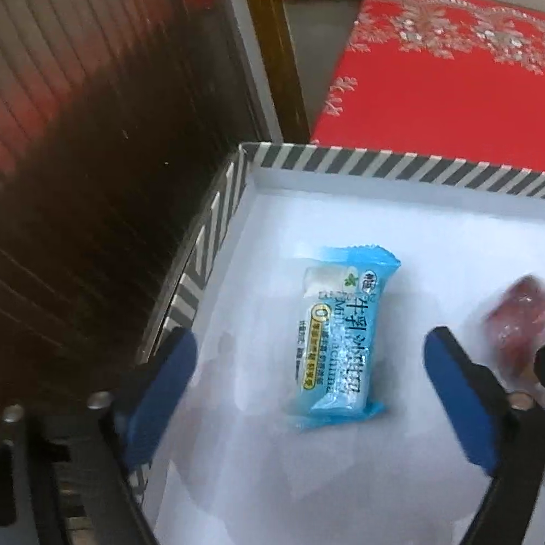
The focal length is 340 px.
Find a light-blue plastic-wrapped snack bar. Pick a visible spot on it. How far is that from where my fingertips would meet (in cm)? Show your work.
Where the fingertips would meet: at (307, 327), depth ≈ 13.1 cm
Light-blue plastic-wrapped snack bar: at (341, 333), depth ≈ 12.9 cm
Ahead = object depth - fingertip depth = 12.9 - 13.1 = -0.2 cm
Right of the fingertips ≈ 1.3 cm
Down from the fingertips ≈ 0.2 cm
Distance = √(ahead² + right² + down²) = √((-0.2)² + 1.3² + 0.2²) = 1.3 cm
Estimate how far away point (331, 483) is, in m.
0.113
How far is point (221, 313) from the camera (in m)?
0.160
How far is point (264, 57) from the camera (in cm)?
52.7
